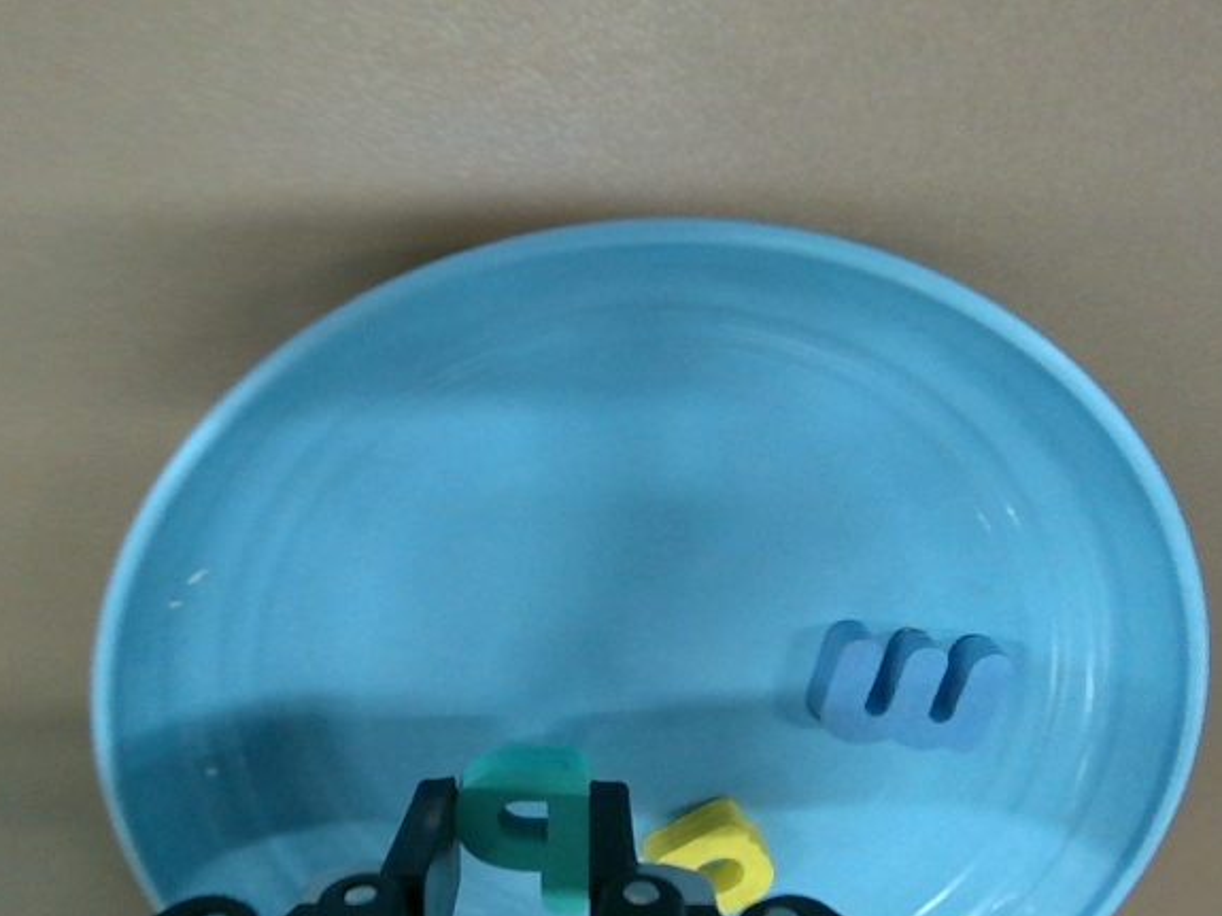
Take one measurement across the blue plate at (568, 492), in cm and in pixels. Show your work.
Actual size ≈ 17.9 cm
Edge pixels: (137, 520), (1205, 663)
Apparent size = √((1205 - 137)² + (663 - 520)²) = 1078 px
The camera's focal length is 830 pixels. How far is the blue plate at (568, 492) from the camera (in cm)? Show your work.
Distance = focal length × actual size / apparent size = 830 × 17.9 / 1078 = 13.8 cm
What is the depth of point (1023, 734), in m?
0.166
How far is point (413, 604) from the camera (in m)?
0.157
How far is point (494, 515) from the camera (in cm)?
15.1
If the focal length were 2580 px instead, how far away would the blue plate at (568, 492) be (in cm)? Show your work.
Distance = focal length × actual size / apparent size = 2580 × 17.9 / 1078 = 42.8 cm
